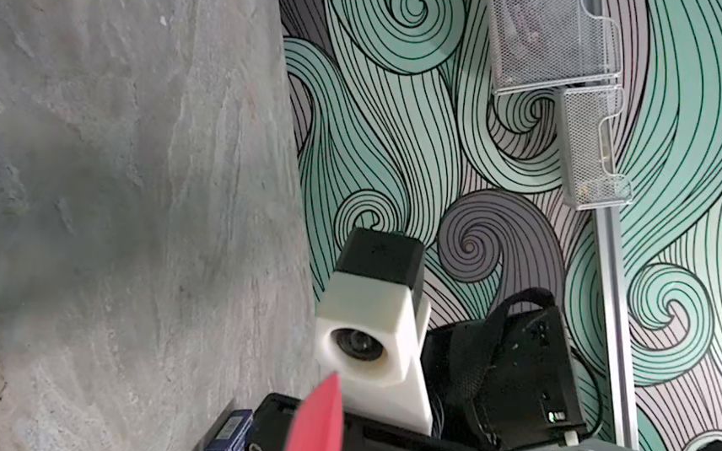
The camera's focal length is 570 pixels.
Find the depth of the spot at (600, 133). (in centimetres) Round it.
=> 69
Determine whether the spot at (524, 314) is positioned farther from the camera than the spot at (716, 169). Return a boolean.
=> false
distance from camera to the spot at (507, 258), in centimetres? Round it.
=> 82
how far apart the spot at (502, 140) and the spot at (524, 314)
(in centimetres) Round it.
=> 51
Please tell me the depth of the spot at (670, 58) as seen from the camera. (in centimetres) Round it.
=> 74
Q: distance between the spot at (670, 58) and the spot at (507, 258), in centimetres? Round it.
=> 34
